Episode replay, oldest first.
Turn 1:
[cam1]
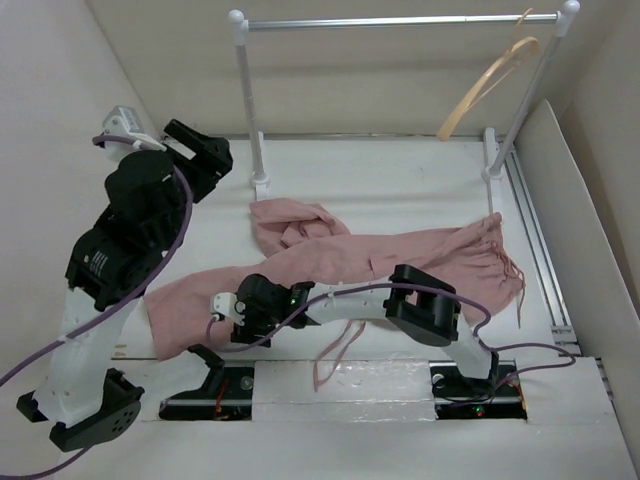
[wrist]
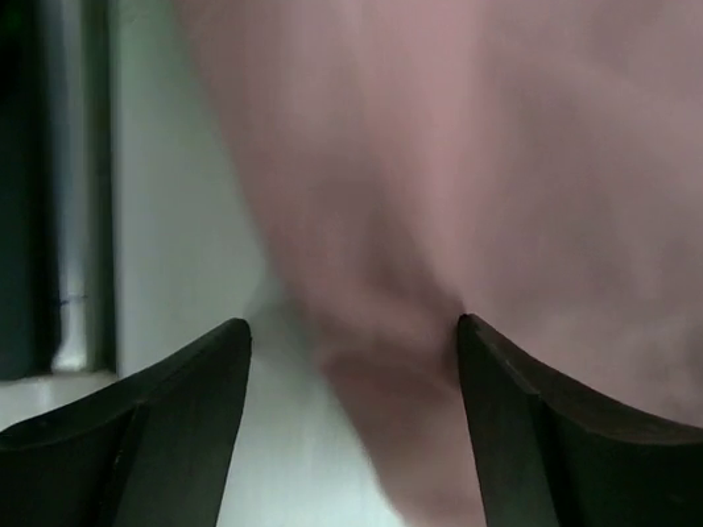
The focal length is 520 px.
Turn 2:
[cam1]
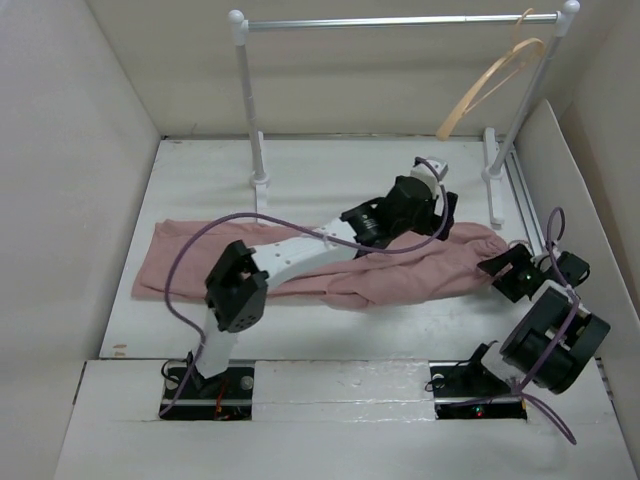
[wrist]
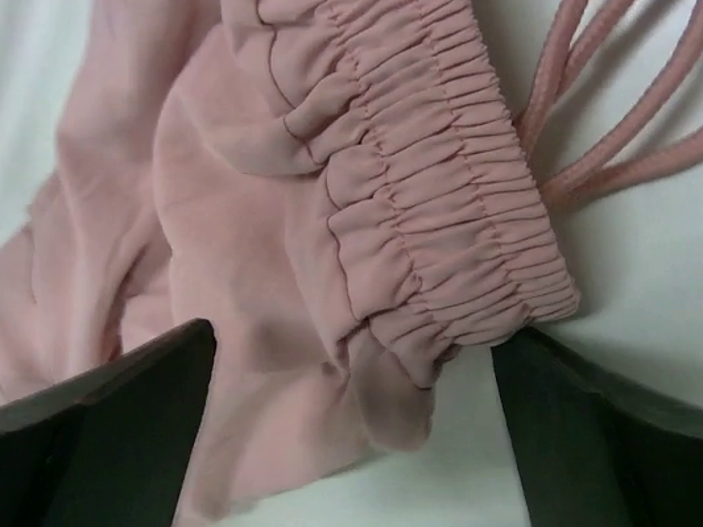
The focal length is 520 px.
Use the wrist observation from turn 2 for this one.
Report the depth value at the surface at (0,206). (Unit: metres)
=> 0.389 meters
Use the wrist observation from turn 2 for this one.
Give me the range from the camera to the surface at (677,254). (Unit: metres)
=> 0.112 meters
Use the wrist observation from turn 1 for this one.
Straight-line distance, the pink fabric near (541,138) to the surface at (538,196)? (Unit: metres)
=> 0.016 meters
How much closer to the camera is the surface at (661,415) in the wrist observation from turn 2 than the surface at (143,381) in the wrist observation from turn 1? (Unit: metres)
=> 0.024 meters
